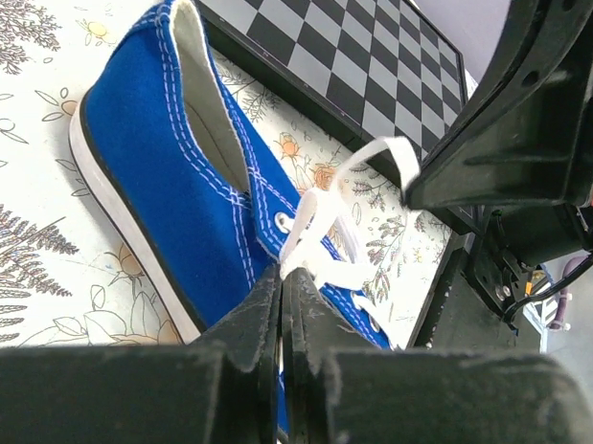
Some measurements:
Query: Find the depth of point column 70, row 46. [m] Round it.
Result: about 0.21 metres
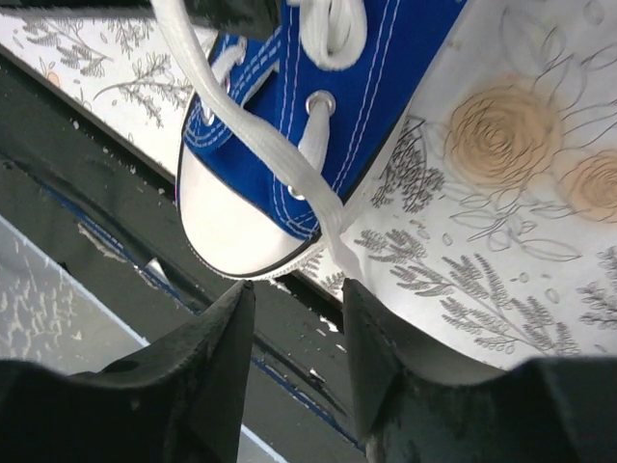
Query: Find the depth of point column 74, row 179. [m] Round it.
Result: about 0.28 metres
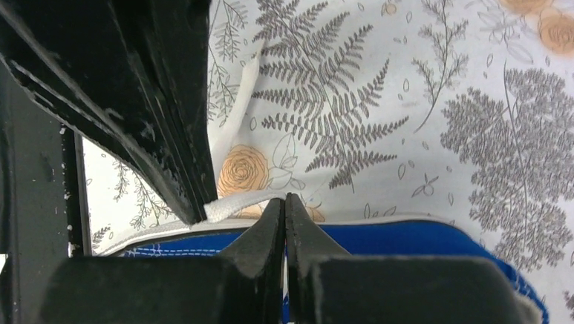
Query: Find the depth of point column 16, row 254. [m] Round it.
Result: about 0.23 metres
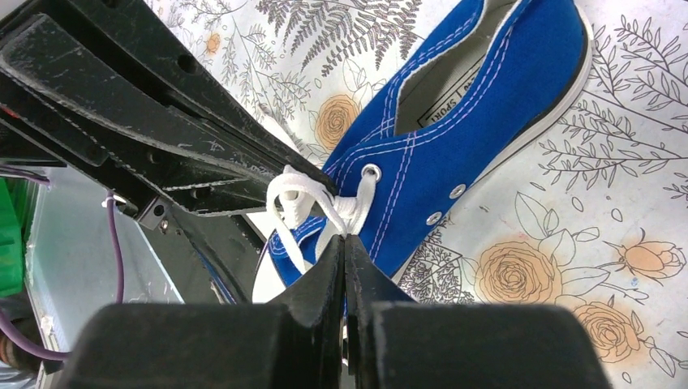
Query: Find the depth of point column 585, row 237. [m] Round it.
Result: about 0.16 metres
